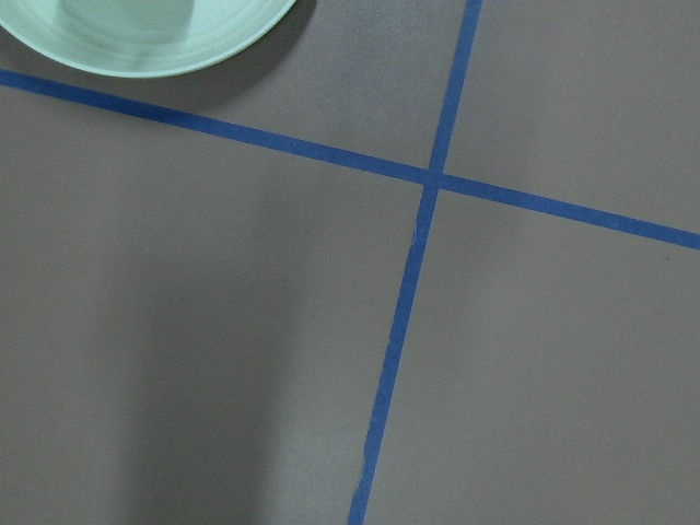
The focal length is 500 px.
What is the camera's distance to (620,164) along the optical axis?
0.33 m

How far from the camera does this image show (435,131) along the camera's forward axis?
32.8 cm

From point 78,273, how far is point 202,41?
0.539ft

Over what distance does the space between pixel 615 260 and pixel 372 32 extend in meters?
0.22

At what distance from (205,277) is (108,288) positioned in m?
0.06

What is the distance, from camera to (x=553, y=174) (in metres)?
0.33

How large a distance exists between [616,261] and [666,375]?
3.28 inches

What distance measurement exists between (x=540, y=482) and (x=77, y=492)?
0.974 feet

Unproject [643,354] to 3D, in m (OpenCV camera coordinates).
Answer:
(0.195, 0.063, 0.334)

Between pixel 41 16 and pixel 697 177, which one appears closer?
pixel 41 16

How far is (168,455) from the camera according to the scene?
0.32 metres

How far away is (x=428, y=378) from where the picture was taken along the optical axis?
0.33 meters

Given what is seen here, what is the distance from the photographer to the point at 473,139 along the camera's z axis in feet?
1.08

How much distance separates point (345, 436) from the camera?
0.32 metres

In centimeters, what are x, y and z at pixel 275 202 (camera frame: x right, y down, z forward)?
(-4.8, -3.7, 32.3)

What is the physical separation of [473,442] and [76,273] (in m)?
0.28

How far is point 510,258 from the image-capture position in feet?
1.08

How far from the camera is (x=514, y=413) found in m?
0.33

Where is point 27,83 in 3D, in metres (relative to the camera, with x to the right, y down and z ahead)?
(-0.203, -0.111, 0.316)
